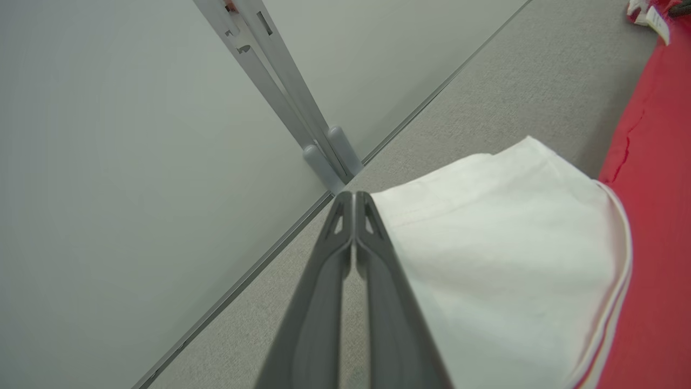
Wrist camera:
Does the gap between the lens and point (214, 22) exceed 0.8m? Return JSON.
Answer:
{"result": false}
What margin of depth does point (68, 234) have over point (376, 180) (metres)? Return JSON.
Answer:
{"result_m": 0.053}
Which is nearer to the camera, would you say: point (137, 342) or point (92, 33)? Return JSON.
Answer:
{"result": "point (92, 33)"}
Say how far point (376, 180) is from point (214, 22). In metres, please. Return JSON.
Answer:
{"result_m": 0.320}
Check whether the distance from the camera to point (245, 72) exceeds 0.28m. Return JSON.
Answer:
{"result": true}
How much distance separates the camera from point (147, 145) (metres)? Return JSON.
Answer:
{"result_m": 0.390}
